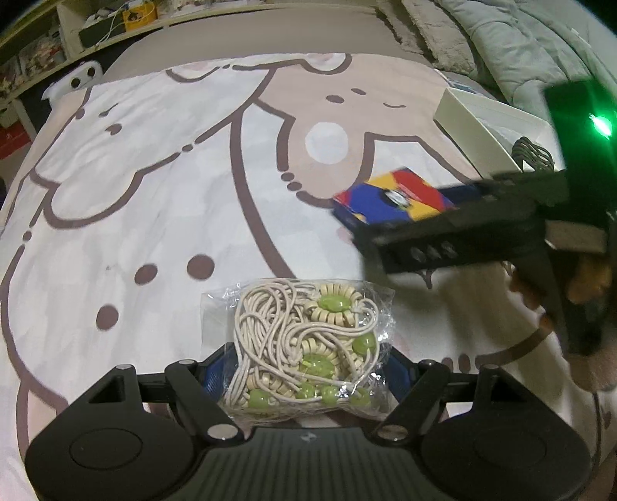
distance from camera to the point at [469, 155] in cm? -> 27.4
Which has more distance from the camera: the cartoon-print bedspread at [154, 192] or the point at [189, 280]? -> cartoon-print bedspread at [154, 192]
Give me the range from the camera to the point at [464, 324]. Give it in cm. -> 18.9
